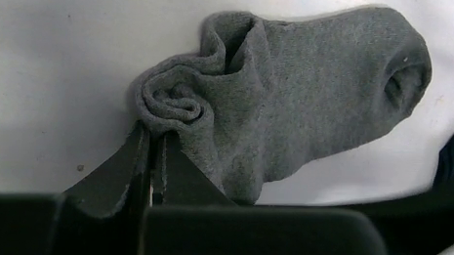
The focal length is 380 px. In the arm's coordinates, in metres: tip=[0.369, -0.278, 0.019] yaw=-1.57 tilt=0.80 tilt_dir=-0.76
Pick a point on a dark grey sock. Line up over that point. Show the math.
Dark grey sock: at (275, 97)
Spot straight below the gripper: (147, 124)
Offset right in the image ~ 0.070 m
Offset up in the image ~ -0.001 m
Image right, in the arm's axes = (cos(yaw), sin(yaw)) = (cos(-1.57), sin(-1.57)) = (0.001, -1.000)
Image up, in the arm's axes = (-sin(yaw), cos(yaw)) = (1.000, 0.001)
Move = offset right * image right + offset up * image up = 0.070 * (0.001, -1.000) + (-0.001) * (1.000, 0.001) = (-0.001, -0.070) m
Target = tip + move = (0.369, -0.278) + (-0.001, -0.070) = (0.368, -0.348) m
Length of the move = sqrt((-0.001)**2 + (-0.070)**2) = 0.070 m
Already lined up (within 0.02 m)? 0.070 >= 0.02, so no
